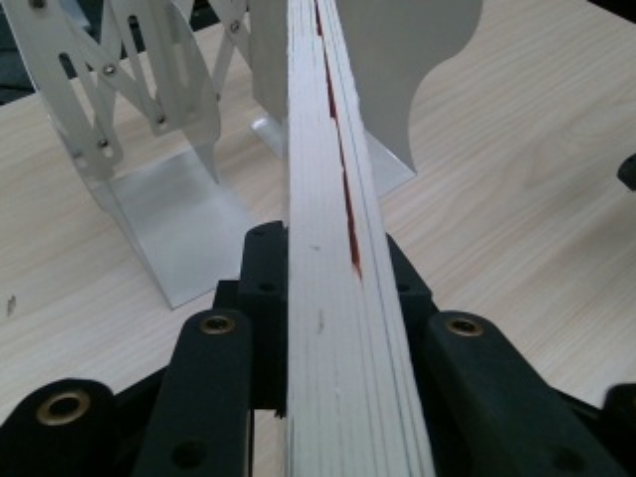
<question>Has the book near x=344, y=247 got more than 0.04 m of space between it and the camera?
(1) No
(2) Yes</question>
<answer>2</answer>
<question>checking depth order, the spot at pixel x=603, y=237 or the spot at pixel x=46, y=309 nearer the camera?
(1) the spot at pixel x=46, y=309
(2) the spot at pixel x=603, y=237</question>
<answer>1</answer>
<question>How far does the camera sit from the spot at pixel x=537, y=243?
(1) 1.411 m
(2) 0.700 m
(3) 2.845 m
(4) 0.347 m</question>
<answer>4</answer>
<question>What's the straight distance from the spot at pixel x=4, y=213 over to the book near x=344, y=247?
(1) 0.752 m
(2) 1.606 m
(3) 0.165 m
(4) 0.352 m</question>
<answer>4</answer>
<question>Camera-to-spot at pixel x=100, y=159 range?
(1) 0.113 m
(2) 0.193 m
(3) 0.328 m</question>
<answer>3</answer>
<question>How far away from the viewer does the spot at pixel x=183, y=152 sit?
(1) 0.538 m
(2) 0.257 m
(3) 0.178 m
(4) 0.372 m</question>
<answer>4</answer>
